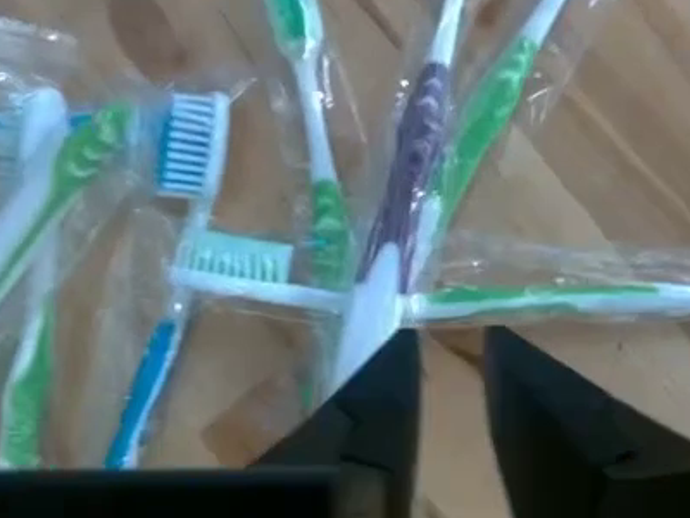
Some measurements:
From this vantage point, how far off is the spot at (12, 444)?
roughly 6.9 inches

Distance of the spot at (81, 430) from camera < 20 inches?
yep

Which has the lower depth value, the spot at (625, 223) or the spot at (21, 391)?
the spot at (625, 223)

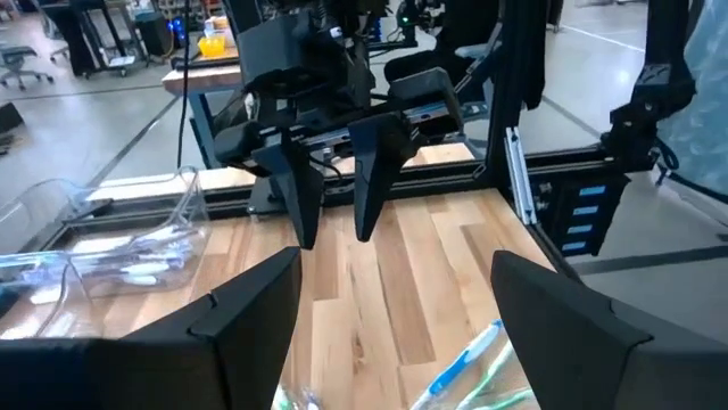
From this vantage point, how far off is the spot at (412, 236)?
roughly 21.8 inches

Distance of the spot at (514, 30) from camera < 47 inches?
yep

Which has the lower depth value, the spot at (362, 285) or the spot at (31, 130)?
the spot at (362, 285)

